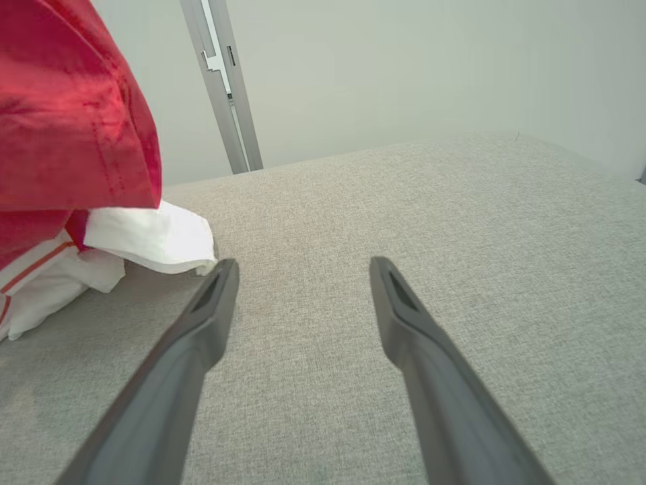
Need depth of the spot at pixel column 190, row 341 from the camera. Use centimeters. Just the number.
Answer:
7.4
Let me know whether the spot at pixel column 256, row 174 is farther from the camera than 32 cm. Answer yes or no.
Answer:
yes
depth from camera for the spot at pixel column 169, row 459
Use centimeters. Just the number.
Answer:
5.7
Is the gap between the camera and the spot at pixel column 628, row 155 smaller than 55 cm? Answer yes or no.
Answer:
no
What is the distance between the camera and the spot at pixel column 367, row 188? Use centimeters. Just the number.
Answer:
36.9
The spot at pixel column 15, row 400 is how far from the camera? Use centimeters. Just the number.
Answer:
19.6
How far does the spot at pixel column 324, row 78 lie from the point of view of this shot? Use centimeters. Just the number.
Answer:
67.9
